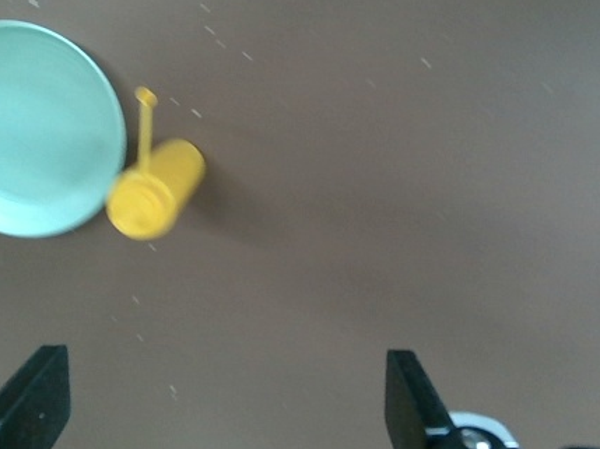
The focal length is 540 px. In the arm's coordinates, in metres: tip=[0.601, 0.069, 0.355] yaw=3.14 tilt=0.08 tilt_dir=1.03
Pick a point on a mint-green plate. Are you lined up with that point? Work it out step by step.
Mint-green plate: pixel (17, 119)
Going straight down, the gripper lands at: (268, 158)
Offset right in the picture: about -0.237 m
Offset up in the picture: about 0.039 m
Picture right, in the arm's axes = (cos(yaw), sin(yaw)) = (cos(3.14), sin(3.14)) = (-1.000, 0.002)
Picture up, in the arm's axes = (-sin(yaw), cos(yaw)) = (-0.002, -1.000)
Move = offset right * picture right + offset up * picture up = -0.237 * (-1.000, 0.002) + 0.039 * (-0.002, -1.000) = (0.237, -0.039) m
New position = tip + move = (0.601, 0.069) + (0.237, -0.039) = (0.838, 0.030) m
Distance to move = sqrt(0.237^2 + (-0.039)^2) = 0.240 m
Lined up (within 0.02 m)? 0.240 >= 0.02, so no
